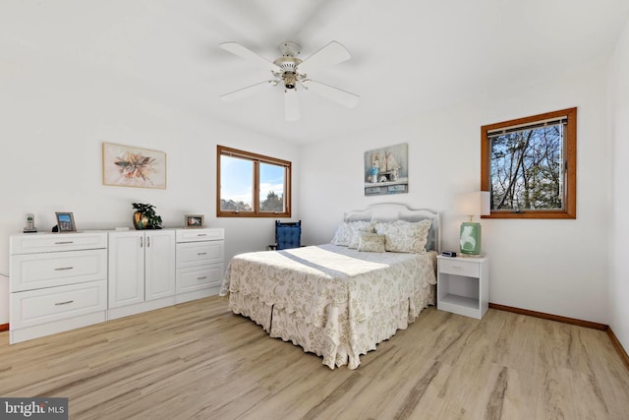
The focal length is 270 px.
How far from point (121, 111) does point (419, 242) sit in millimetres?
3948

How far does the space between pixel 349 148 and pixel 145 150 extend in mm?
3042

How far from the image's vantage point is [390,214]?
4.05m

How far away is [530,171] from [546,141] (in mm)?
355

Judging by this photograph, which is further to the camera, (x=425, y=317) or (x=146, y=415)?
(x=425, y=317)

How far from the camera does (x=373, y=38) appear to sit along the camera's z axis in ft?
7.25

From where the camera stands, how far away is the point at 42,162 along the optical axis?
2760 mm

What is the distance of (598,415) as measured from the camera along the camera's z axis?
1.51 m

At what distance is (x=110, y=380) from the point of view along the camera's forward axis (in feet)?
6.04

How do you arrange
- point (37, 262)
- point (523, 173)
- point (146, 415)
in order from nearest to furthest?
point (146, 415), point (37, 262), point (523, 173)

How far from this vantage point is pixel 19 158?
263cm

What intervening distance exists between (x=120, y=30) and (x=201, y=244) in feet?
7.82

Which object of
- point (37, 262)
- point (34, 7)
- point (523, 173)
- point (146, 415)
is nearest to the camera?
point (146, 415)

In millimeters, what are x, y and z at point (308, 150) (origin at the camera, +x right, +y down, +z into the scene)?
(-126, -1183, 5324)

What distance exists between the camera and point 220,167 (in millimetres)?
4262

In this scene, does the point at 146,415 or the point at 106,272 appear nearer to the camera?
the point at 146,415

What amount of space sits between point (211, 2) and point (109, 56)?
136 cm

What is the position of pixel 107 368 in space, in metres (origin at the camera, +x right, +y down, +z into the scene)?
(-1.52, 1.16, 1.98)

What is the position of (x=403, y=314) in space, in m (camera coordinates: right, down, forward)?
(0.88, 1.03, 2.66)

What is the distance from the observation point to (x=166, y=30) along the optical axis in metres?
2.14

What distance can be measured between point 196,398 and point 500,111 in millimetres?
4043

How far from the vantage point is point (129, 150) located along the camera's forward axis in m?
3.31

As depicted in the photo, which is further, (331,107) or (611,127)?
(331,107)
